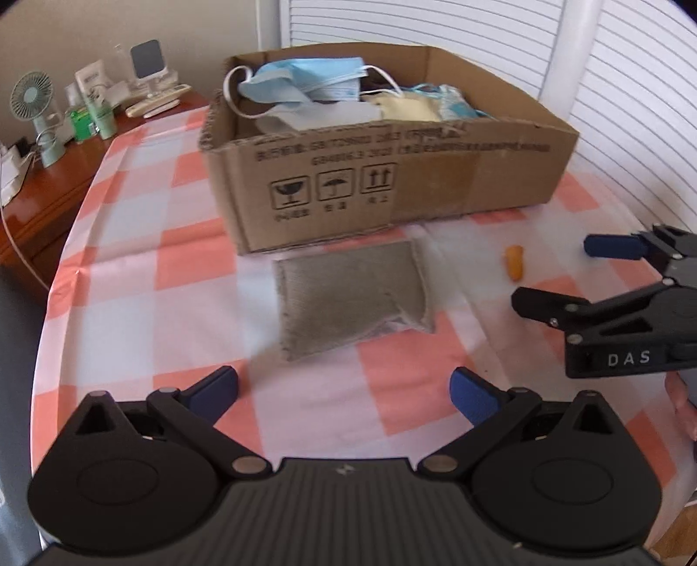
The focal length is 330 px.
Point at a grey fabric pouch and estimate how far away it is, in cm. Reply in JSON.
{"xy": [352, 295], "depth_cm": 16.4}
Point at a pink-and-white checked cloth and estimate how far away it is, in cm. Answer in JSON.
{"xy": [153, 301], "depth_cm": 17.3}
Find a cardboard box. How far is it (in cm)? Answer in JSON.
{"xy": [289, 189], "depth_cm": 15.9}
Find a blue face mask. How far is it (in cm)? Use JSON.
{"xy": [306, 81], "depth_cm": 27.6}
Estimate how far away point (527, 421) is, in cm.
7.2
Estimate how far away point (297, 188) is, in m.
0.16
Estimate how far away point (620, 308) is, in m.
0.11
